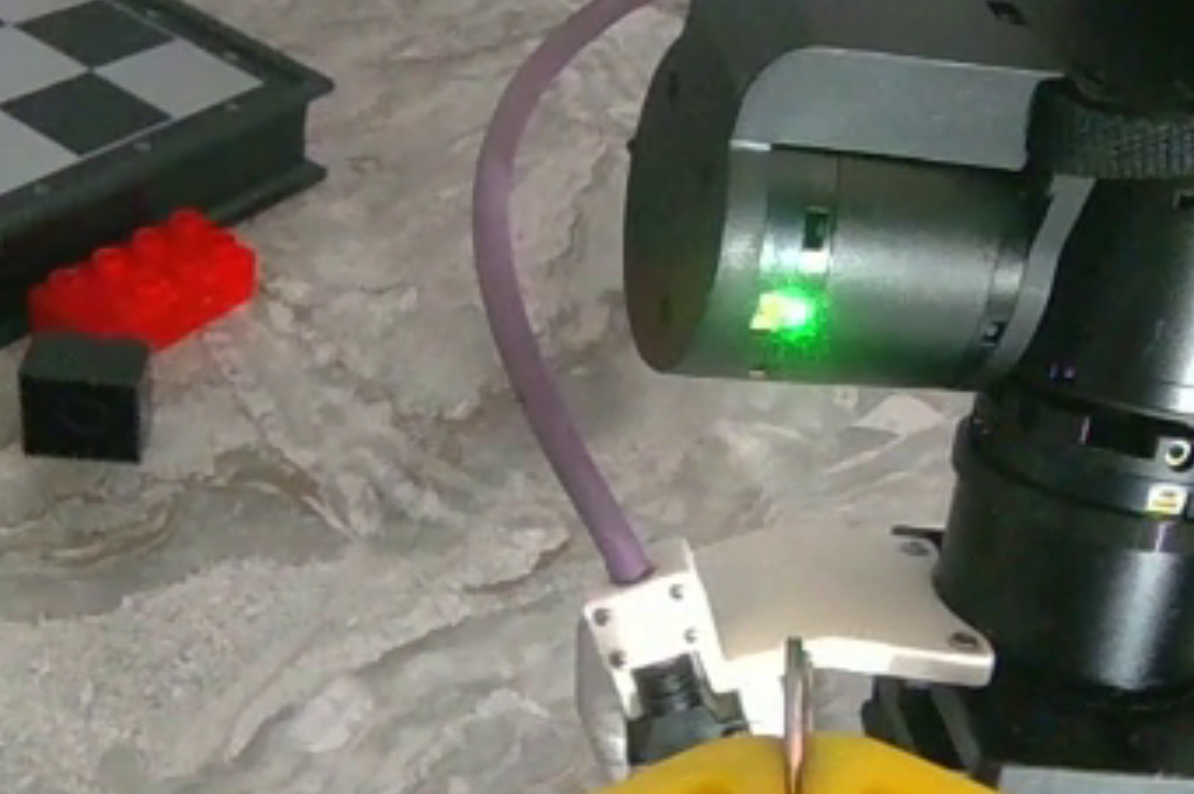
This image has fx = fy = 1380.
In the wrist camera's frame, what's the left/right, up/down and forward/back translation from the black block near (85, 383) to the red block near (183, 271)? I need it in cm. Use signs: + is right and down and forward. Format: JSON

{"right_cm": 0.2, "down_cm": -3.2, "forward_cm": 6.0}

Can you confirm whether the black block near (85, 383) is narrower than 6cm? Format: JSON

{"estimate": true}

